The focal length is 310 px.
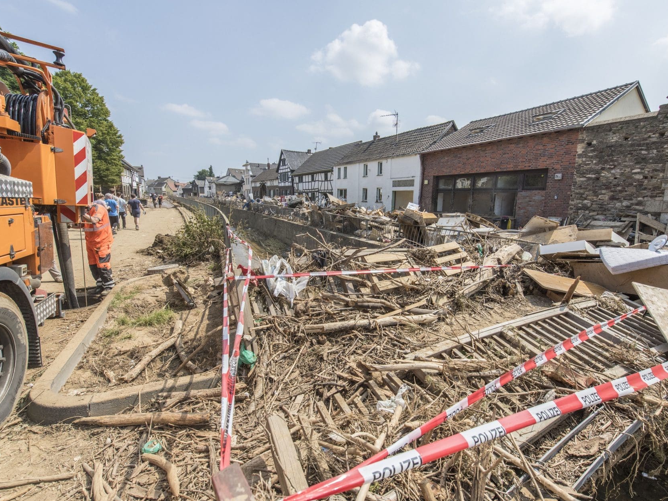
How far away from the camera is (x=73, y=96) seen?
29.5 metres

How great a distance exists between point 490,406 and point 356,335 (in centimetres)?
164

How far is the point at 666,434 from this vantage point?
111 inches

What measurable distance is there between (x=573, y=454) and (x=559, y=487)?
54 centimetres

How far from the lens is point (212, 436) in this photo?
2.55 metres

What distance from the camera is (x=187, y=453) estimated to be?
241 cm

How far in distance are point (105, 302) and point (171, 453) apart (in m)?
3.53

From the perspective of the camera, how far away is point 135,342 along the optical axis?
4.14m

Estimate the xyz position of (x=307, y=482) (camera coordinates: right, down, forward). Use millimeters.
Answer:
(-167, 1500, 2024)

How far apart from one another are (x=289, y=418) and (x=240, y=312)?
1.09 m

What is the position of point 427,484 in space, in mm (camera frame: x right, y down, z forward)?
(613, 1515, 1987)

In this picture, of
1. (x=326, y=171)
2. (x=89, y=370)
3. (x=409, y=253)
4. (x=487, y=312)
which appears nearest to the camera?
(x=89, y=370)

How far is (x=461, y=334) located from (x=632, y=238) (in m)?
11.6

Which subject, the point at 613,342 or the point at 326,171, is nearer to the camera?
the point at 613,342

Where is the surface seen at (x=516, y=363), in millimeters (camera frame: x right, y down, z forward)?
(2052, 1267, 3393)

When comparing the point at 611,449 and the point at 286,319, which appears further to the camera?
the point at 286,319

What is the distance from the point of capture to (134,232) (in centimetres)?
1439

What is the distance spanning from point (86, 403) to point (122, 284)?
355 cm

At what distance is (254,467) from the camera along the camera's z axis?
2.21 meters

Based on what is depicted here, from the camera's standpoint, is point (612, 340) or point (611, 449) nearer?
point (611, 449)

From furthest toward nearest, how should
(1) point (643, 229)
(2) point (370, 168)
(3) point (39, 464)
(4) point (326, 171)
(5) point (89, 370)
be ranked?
(4) point (326, 171)
(2) point (370, 168)
(1) point (643, 229)
(5) point (89, 370)
(3) point (39, 464)

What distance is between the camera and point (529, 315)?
4.67m

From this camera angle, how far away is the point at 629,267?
539 cm
